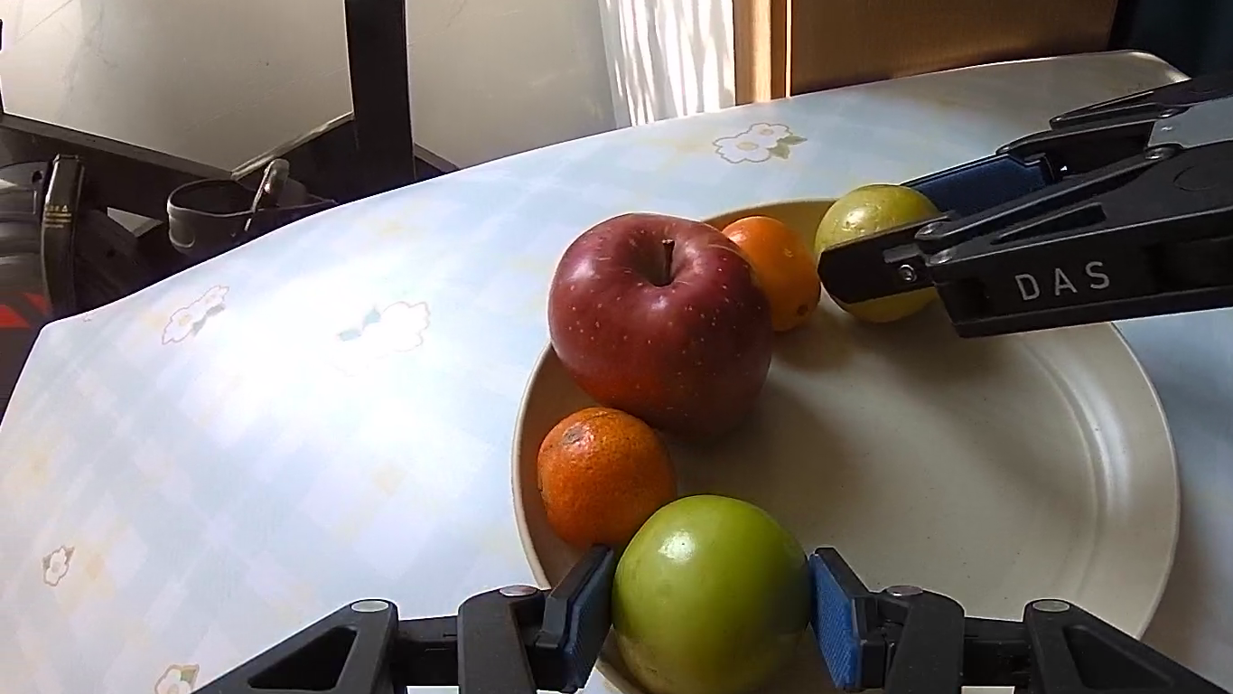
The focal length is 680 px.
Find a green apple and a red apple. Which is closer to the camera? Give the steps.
Green apple: pixel (708, 606), depth ~ 12.4 cm
Red apple: pixel (661, 322), depth ~ 16.5 cm
Depths: 12.4 < 16.5
Closer: green apple
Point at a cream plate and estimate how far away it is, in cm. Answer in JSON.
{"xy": [994, 440], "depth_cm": 20.0}
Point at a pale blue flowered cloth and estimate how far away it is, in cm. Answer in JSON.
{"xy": [269, 425], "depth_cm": 22.6}
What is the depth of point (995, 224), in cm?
14.3
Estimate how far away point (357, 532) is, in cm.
19.6
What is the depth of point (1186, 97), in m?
0.149
